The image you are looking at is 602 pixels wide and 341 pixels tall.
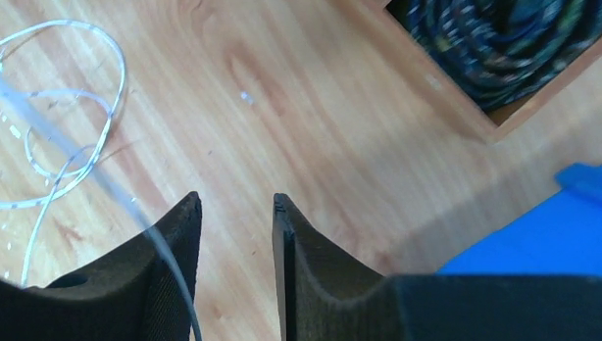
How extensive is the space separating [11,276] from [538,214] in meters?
0.34

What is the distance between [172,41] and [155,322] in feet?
0.68

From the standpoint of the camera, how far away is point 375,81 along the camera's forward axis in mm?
254

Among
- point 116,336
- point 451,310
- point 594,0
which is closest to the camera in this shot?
point 451,310

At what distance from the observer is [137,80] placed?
0.815 ft

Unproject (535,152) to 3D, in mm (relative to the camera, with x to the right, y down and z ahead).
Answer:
(139, -11, 266)

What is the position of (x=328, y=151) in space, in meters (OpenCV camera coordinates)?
(0.016, -0.012, 0.262)

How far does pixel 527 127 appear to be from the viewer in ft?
0.86

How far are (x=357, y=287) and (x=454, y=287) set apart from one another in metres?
0.04

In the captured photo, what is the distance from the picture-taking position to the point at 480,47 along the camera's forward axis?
0.20 m

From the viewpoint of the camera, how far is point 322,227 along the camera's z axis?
0.893 feet

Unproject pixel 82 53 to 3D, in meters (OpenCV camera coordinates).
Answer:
(-0.135, -0.072, 0.243)

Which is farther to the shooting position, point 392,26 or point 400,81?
point 400,81

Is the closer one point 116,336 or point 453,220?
point 116,336

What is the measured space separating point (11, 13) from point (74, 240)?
15.0 centimetres

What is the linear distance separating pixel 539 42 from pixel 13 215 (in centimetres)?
31.7

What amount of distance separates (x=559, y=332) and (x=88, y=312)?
0.04 meters

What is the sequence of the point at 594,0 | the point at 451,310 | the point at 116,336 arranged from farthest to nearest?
1. the point at 594,0
2. the point at 116,336
3. the point at 451,310

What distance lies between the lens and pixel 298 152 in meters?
0.26

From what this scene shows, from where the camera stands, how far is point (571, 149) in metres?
0.27

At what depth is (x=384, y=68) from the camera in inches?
9.92

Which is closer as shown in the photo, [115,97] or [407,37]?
[407,37]

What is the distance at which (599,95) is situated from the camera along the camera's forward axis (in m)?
0.26
